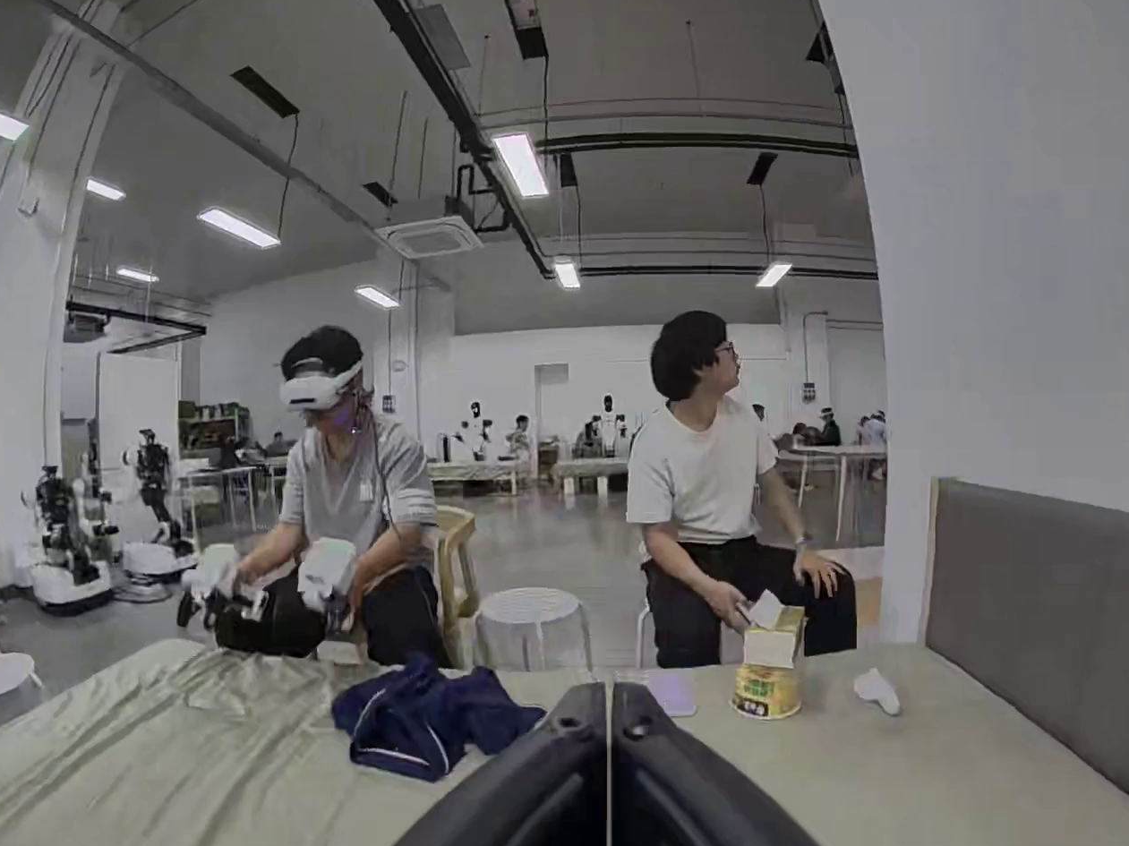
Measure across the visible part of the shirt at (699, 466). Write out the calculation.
Physical span ≈ 38.6 cm
Opposite edges: (633, 448), (756, 482)
Span in the image = √((756 - 633)² + (482 - 448)²) = 128 px
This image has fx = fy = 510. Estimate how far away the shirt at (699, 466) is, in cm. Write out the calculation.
Distance = focal length × physical span / span in the image = 510 × 38.6 / 128 = 153.8 cm
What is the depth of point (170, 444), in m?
4.098
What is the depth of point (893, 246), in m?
1.268
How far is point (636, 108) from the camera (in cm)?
556.6
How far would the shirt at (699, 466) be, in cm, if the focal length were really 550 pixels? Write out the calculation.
Distance = focal length × physical span / span in the image = 550 × 38.6 / 128 = 165.9 cm
